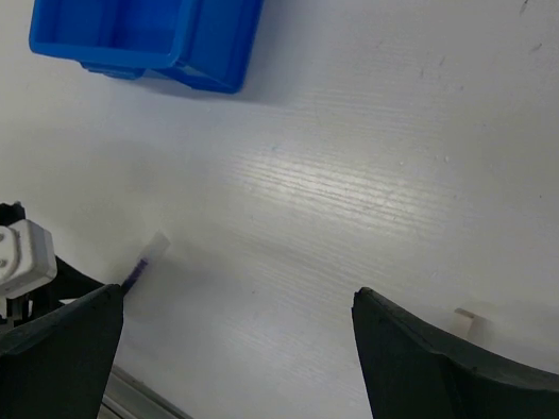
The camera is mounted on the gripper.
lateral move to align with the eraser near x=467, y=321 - 14 cm right
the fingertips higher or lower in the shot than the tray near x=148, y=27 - lower
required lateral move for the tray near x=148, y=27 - left
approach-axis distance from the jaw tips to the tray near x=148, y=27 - 35 cm
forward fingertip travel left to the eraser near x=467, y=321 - 5 cm
